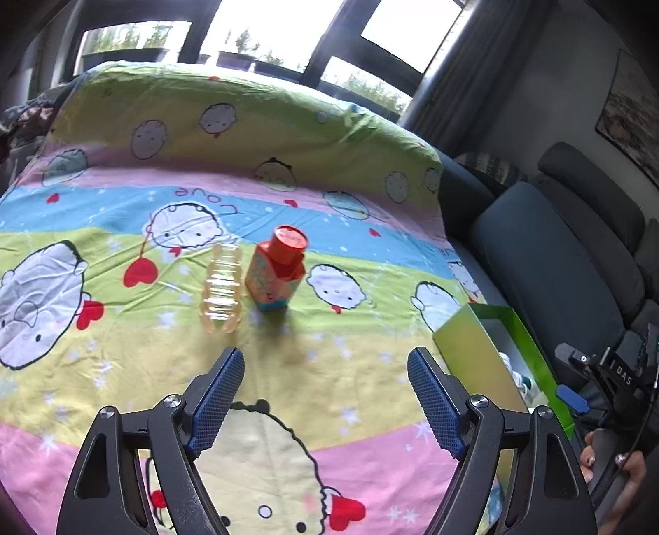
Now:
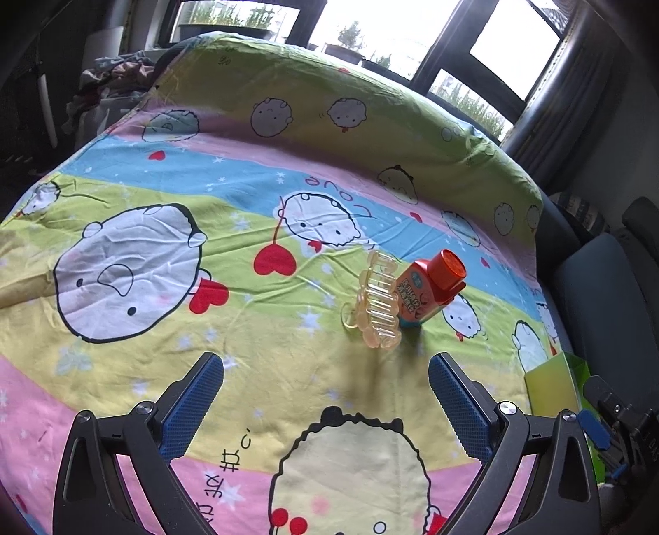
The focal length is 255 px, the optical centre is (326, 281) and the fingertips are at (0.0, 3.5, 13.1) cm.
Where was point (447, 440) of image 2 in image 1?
[330, 417]
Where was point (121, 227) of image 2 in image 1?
[26, 270]
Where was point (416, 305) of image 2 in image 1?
[266, 286]
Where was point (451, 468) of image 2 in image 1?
[341, 445]
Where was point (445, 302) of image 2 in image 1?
[293, 277]
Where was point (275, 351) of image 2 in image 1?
[140, 350]
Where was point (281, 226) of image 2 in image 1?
[147, 240]
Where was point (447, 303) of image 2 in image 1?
[296, 277]
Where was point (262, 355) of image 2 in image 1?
[130, 355]
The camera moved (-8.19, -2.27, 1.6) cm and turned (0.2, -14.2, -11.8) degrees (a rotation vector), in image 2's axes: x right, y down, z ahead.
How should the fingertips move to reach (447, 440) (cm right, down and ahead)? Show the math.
Same point in image 1: (330, 417)
Lens distortion: too large to triangulate
Depth ≈ 17.8 cm
Right of the camera ≈ 10.9 cm
Down from the camera ≈ 14.4 cm
Offset = (right, down, depth) - fingertips = (10.9, 14.4, 17.8) - (0.0, 3.5, 13.1) = (10.9, 10.9, 4.7) cm
Between the fingers? no
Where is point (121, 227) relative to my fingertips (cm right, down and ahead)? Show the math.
Same point in image 1: (26, 270)
Lens distortion: too large to triangulate
Depth ≈ 18.4 cm
Right of the camera ≈ -19.9 cm
Down from the camera ≈ -5.3 cm
Offset = (right, down, depth) - fingertips = (-19.9, -5.3, 18.4) - (0.0, 3.5, 13.1) = (-19.9, -8.8, 5.3) cm
Between the fingers? no
